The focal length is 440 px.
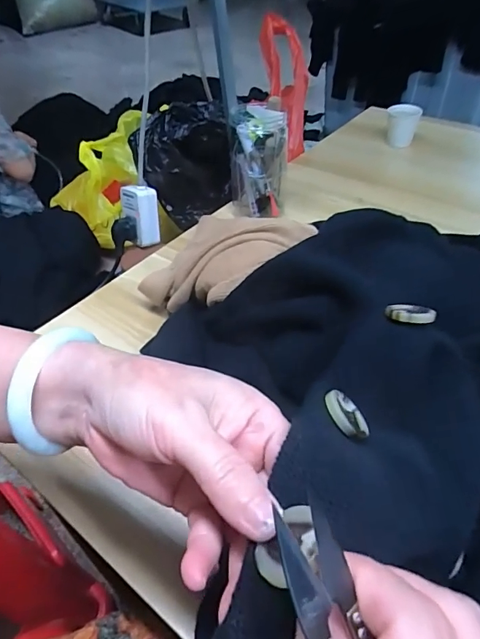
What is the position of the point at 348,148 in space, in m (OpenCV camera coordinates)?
(0.212, -0.332, 0.851)

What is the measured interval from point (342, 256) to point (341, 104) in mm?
2256

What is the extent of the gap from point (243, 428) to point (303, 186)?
64.3cm

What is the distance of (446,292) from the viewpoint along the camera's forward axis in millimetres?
331

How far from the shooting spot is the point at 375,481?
0.18m

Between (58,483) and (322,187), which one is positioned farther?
(322,187)

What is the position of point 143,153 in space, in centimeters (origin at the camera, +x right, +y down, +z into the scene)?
(-15.2, -26.2, 68.8)

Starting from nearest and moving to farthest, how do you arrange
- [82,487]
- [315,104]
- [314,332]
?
[314,332]
[82,487]
[315,104]

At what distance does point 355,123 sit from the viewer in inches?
36.49

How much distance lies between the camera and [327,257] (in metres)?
0.35

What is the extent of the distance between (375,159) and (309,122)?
198.2 centimetres

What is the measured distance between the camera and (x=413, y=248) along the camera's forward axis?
36.2 cm

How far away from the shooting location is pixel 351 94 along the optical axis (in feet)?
7.47

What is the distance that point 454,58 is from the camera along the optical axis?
1.78 meters

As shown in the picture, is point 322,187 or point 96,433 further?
point 322,187

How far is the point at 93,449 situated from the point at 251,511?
8.6cm

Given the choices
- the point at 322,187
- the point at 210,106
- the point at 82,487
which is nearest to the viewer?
the point at 82,487

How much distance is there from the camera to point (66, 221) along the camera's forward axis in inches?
34.54

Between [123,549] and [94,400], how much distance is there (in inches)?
8.40

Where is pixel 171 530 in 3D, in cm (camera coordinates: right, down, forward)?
(-5.6, 17.1, 35.6)

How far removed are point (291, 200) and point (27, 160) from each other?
910 mm

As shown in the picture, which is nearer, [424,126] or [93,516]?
[93,516]

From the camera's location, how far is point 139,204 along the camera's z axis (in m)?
0.67
